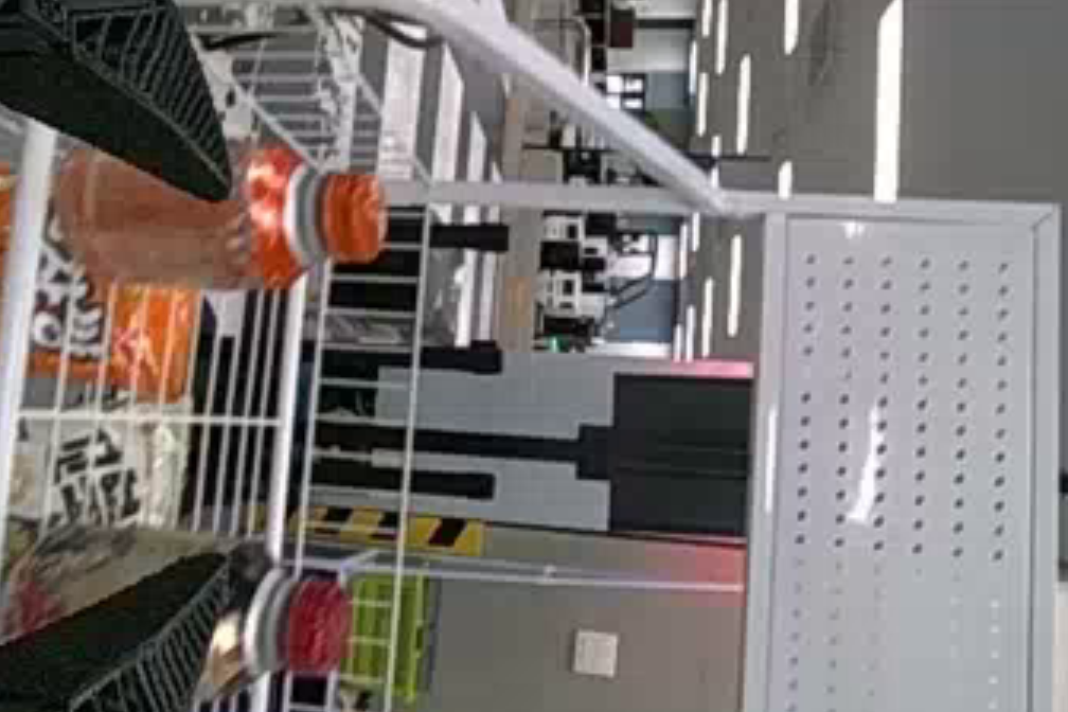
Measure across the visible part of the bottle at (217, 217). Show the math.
Physical span ≈ 13.7 cm
Endpoints: (58, 217), (386, 217)
Span in the image = 386 - 58 = 328 px
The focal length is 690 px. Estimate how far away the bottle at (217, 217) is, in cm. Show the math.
Distance from the camera = focal length × physical span / span in the image = 690 × 13.7 / 328 = 28.8 cm
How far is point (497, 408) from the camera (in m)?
2.129
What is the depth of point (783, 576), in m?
0.459
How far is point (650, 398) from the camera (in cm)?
146.6
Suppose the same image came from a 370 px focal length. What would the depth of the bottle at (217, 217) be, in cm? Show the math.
Distance from the camera = focal length × physical span / span in the image = 370 × 13.7 / 328 = 15.5 cm
